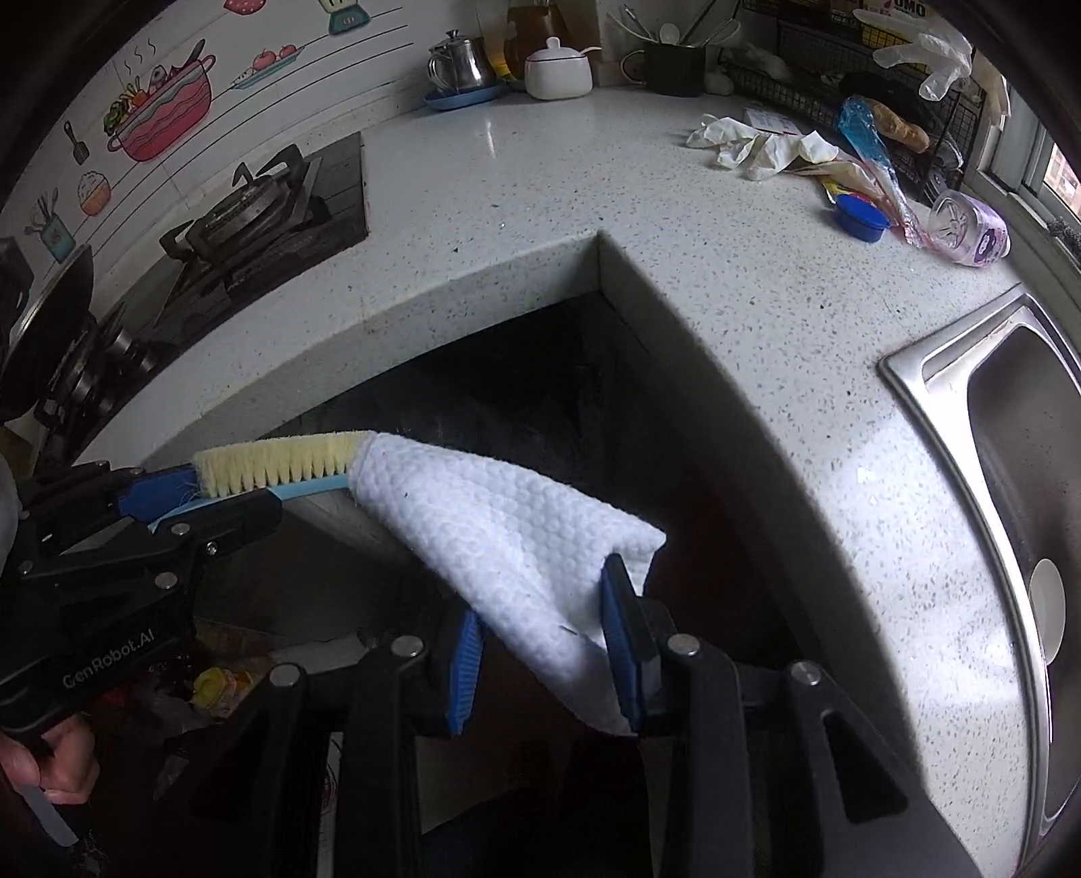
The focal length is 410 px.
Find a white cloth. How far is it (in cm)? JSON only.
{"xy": [515, 541], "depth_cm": 10.6}
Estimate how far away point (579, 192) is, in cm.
24.1
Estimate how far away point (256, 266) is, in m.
0.26
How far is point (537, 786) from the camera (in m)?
0.63
